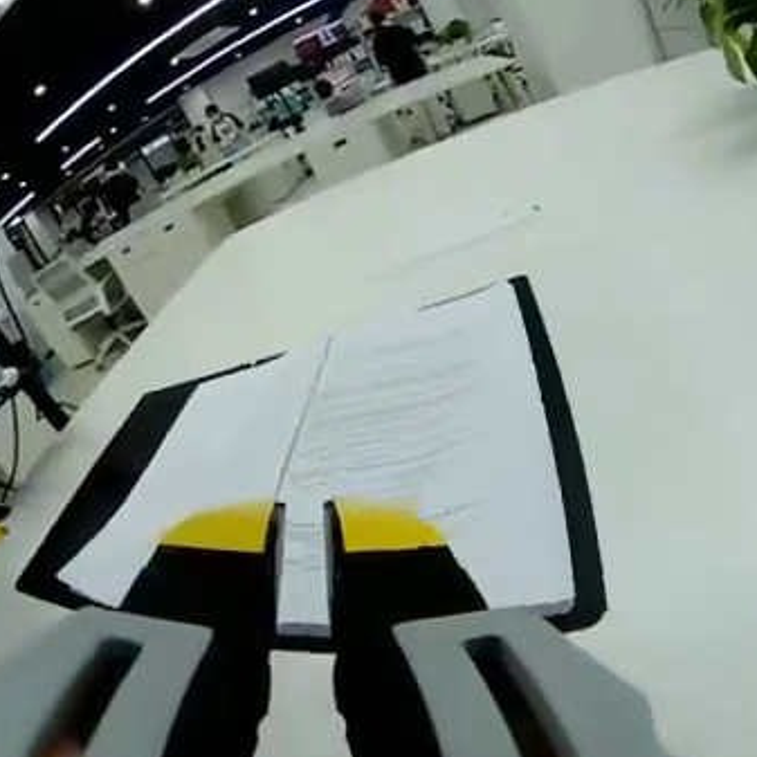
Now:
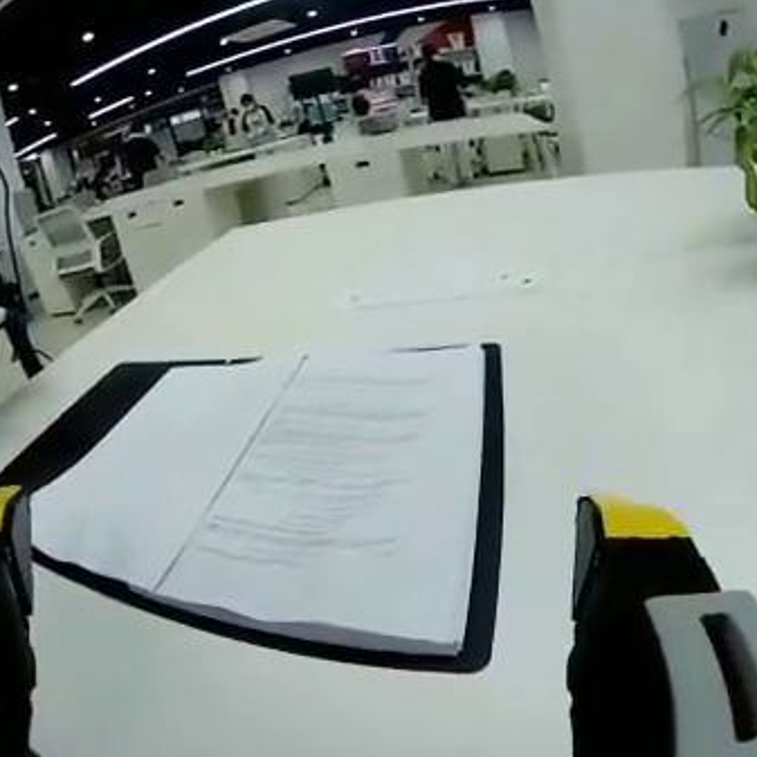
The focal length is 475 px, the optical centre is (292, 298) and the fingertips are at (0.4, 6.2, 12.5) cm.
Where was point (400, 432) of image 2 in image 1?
[450, 388]
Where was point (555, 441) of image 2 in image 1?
[610, 357]
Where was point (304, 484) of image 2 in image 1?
[363, 468]
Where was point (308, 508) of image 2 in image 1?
[375, 492]
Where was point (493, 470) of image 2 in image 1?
[556, 402]
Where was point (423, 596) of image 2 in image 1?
[520, 557]
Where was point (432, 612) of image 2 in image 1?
[533, 571]
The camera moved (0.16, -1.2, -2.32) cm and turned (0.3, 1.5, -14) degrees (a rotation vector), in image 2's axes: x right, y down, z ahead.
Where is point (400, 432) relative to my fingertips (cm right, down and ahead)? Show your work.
Match in image 1: (450, 388)
Lens distortion: small
Without the rotation = (450, 388) rotated by (-0.3, -1.5, 14) degrees = (410, 424)
Parallax in x = 410 − 400 = 10 px
Pixels from centre = 410 − 292 = 118 px
Depth = (focal length × move right − pixels from centre × move ahead) ÷ parallax = (475 × 0.16 − 118 × (-2.32)) ÷ 10 = (76 − (-273.76)) ÷ 10 = 349.76 ÷ 10 = 35.0 cm
Right of the camera ≈ 8.4 cm
Down from the camera ≈ 10.3 cm
Offset = (right, down, depth) − fingertips = (8.4, 10.3, 35.0) − (0.4, 6.2, 12.5) = (8.0, 4.1, 22.5) cm
Would the fingertips close on that exact spot? no
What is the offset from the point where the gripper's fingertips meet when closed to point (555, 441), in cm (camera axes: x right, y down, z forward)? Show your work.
Match in image 1: (610, 357)
Lens distortion: too large to triangulate
Depth ≈ 29.2 cm
Right of the camera ≈ 18.9 cm
Down from the camera ≈ 10.2 cm
Offset = (right, down, depth) − fingertips = (18.9, 10.2, 29.2) − (0.4, 6.2, 12.5) = (18.5, 4.0, 16.7) cm
Would the fingertips close on that exact spot? no
